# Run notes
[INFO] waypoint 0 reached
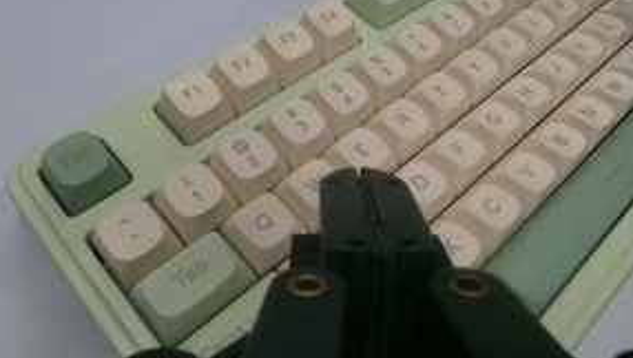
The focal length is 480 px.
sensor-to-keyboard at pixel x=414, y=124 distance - 153 millimeters
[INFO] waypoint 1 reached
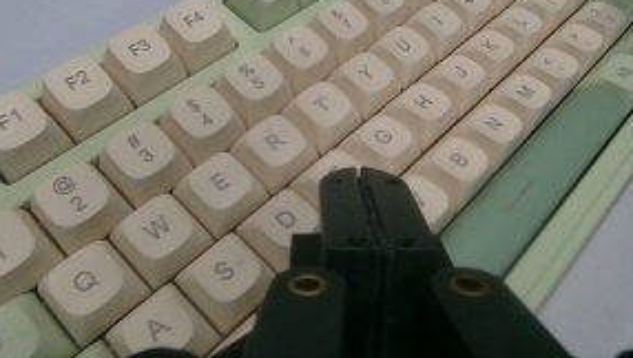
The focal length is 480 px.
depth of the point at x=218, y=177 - 121 millimeters
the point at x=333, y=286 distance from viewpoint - 69 millimeters
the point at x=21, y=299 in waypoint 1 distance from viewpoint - 101 millimeters
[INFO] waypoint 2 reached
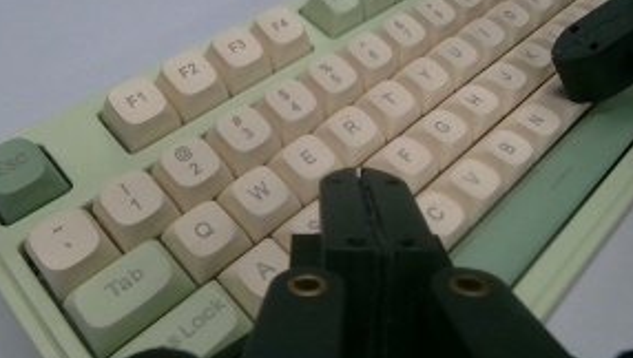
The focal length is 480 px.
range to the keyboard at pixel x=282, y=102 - 151 millimeters
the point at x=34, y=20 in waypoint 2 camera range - 218 millimeters
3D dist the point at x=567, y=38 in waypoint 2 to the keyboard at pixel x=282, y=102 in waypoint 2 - 98 millimeters
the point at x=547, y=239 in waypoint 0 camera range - 135 millimeters
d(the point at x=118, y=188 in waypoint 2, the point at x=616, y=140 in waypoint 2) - 161 millimeters
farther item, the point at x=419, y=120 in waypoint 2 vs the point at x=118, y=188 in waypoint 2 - the point at x=419, y=120 in waypoint 2
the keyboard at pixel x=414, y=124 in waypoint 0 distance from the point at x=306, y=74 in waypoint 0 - 41 millimeters
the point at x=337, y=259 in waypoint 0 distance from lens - 76 millimeters
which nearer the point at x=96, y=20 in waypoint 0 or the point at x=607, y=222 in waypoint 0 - the point at x=607, y=222 in waypoint 0
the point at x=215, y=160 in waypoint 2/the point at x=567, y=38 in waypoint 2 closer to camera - the point at x=215, y=160 in waypoint 2
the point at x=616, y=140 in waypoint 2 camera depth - 165 millimeters
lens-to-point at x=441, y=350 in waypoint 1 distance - 64 millimeters
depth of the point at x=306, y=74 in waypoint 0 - 164 millimeters
